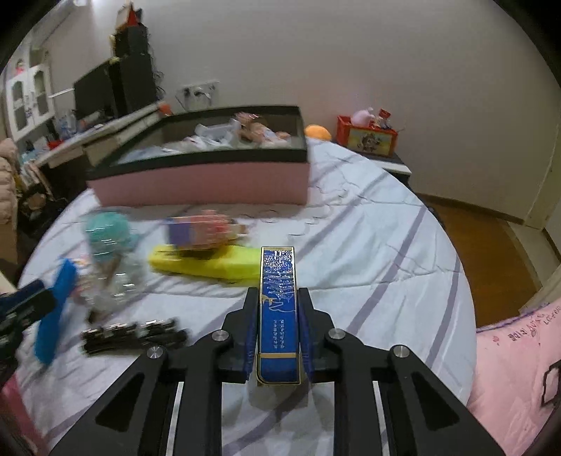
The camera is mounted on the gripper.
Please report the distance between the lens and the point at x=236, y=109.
34.2 centimeters
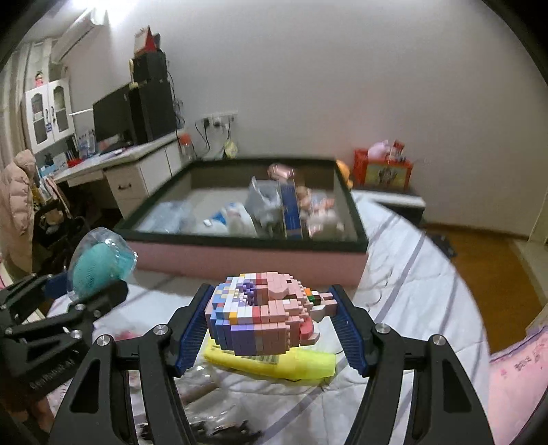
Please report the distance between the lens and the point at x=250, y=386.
12.7 centimeters
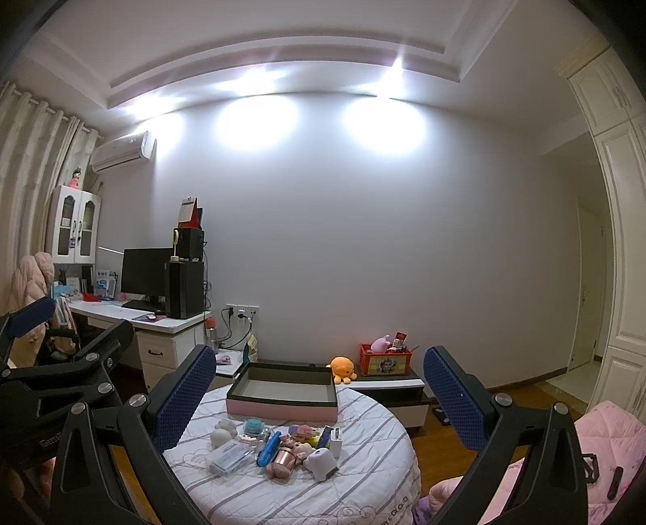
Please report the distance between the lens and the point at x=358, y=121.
167.5 centimeters
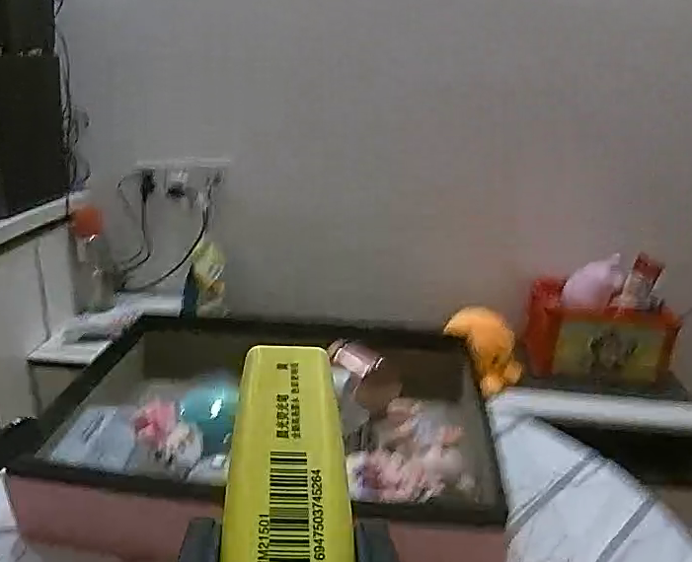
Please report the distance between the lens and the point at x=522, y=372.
125.5 centimeters
